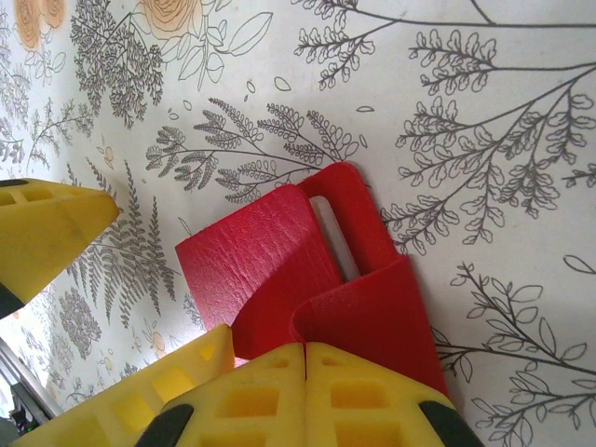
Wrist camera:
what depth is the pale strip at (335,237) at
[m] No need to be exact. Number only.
0.10
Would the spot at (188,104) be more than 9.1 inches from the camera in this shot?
no
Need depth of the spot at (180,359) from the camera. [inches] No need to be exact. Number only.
4
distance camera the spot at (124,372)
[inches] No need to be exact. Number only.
9
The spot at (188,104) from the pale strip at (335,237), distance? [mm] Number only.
81
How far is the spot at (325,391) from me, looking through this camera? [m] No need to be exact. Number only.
0.07
